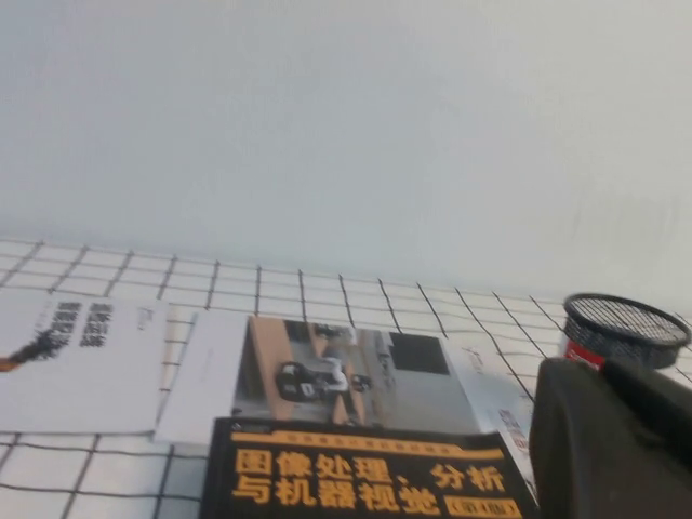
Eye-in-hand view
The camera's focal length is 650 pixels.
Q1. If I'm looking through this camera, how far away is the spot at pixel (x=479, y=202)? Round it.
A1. 29 inches.

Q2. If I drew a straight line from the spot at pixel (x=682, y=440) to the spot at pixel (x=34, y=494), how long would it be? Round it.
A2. 15 inches.

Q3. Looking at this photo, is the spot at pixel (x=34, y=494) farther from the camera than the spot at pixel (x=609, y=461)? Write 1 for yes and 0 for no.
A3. 1

